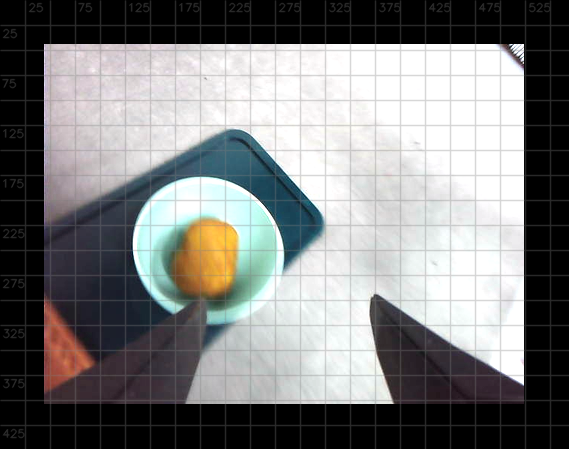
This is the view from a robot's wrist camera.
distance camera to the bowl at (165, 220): 30.8 cm.
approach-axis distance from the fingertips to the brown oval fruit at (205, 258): 15.6 cm.
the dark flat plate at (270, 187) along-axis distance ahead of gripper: 28.1 cm.
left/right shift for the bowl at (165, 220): 11.3 cm left.
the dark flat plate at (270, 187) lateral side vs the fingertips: Left.
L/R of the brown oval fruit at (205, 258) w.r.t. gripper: Left.
